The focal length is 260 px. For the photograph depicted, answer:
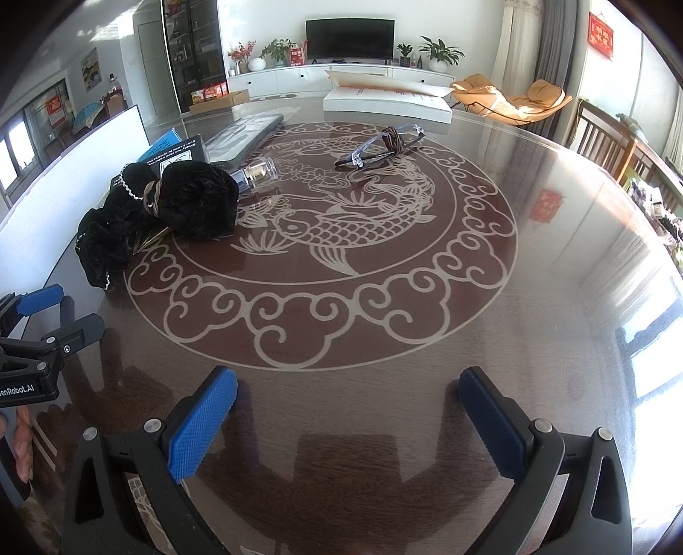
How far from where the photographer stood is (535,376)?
0.109m

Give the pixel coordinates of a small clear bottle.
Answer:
(256, 171)

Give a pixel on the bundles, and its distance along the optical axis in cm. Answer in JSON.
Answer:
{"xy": [171, 209], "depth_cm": 13.9}

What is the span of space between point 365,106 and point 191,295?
1.206ft

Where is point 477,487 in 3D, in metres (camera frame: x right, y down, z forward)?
(0.057, 0.084, 0.080)

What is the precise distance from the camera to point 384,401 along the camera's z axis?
4.19 inches

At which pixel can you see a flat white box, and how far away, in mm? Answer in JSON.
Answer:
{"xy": [384, 100], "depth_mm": 318}

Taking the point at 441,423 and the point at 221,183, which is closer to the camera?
the point at 441,423

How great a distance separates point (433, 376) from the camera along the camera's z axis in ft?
0.370

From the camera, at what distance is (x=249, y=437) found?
96mm

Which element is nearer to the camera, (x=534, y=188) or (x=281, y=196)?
(x=281, y=196)

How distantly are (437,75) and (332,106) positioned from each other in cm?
247.6

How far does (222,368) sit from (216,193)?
109 mm

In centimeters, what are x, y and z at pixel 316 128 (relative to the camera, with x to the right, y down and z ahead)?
(-3.7, -21.1, 28.8)

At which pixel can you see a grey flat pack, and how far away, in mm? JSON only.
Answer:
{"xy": [248, 132], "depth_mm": 265}

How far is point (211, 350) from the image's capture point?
119mm

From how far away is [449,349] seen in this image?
12.1 cm

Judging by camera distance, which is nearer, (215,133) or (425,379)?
(425,379)

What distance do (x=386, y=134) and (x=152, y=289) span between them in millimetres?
250

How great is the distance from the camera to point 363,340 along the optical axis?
0.407 ft

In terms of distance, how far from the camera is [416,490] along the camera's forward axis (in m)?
0.083
